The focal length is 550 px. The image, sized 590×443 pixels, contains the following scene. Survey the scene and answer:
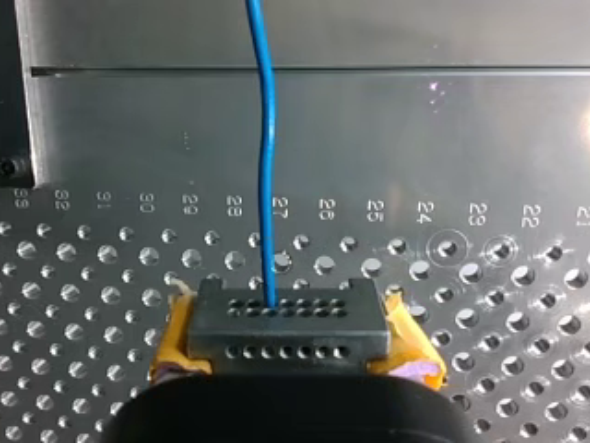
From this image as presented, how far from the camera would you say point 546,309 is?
0.758 ft

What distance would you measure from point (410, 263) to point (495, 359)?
0.182 ft

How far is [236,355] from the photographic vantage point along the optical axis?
11.4cm

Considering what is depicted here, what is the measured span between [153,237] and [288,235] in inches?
2.41

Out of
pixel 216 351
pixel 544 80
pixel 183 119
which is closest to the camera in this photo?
pixel 216 351

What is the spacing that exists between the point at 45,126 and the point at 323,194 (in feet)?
0.412

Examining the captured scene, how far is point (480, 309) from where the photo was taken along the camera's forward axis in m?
0.235

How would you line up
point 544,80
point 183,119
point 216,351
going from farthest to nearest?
point 183,119, point 544,80, point 216,351

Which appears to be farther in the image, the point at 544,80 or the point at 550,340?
the point at 550,340

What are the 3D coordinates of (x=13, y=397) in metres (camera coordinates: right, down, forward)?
(-0.145, 0.091, 0.280)

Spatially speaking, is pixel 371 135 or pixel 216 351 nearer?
pixel 216 351

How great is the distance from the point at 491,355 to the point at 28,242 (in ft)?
0.702

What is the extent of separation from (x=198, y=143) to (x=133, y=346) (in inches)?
4.05

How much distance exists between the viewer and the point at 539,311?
0.759ft

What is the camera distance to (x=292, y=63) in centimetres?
22.2

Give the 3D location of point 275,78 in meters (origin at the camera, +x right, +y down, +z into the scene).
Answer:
(-0.008, -0.057, 0.224)

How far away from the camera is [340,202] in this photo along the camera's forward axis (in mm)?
232

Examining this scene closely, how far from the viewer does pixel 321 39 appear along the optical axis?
218 mm

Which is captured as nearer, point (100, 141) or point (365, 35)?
point (365, 35)

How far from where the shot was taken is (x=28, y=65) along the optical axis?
23.5cm

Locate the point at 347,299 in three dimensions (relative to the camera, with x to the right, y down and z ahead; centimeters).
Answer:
(1.2, 1.8, 12.4)

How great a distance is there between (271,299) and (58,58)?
0.170 metres

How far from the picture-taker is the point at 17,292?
26.3 cm
